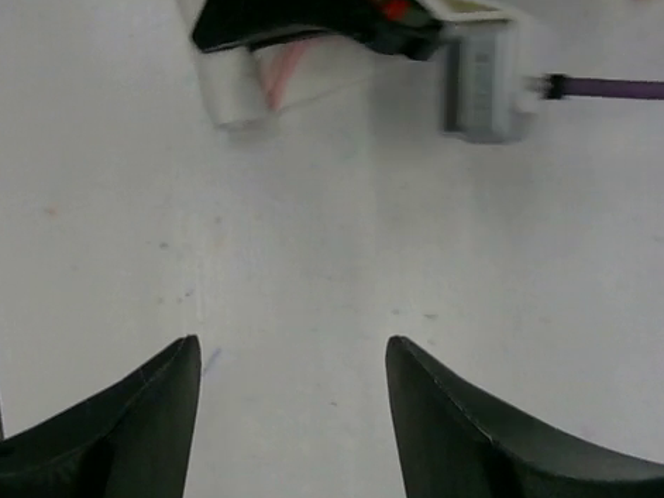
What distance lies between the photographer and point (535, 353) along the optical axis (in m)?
0.326

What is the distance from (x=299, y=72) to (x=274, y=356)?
16.2 cm

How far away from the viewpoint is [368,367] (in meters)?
0.326

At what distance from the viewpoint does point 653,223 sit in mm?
317

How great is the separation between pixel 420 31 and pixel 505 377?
0.666 ft

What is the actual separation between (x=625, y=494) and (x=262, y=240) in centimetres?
28.2

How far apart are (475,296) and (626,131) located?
0.121m

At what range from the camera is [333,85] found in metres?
0.306

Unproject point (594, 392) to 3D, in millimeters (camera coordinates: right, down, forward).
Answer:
(151, 83, 329)

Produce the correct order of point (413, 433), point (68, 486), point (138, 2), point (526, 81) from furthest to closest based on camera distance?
point (138, 2) → point (526, 81) → point (413, 433) → point (68, 486)

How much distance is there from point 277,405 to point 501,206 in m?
0.173

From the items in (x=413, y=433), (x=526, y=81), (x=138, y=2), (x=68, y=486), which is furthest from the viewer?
(x=138, y=2)

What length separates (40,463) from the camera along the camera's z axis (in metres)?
0.064

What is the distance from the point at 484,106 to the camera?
19.6 centimetres

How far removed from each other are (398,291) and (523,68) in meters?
0.155

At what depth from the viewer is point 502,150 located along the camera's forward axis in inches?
12.23

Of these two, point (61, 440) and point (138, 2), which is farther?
point (138, 2)

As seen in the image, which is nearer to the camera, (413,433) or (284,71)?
(413,433)

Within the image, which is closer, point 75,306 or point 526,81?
point 526,81

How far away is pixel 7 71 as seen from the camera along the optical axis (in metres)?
0.304

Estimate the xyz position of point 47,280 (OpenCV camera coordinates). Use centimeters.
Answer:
(-17.0, 1.9, 32.0)

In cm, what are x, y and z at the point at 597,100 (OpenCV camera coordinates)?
(14.4, -8.1, 30.8)

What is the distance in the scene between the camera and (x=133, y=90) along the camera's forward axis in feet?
1.004
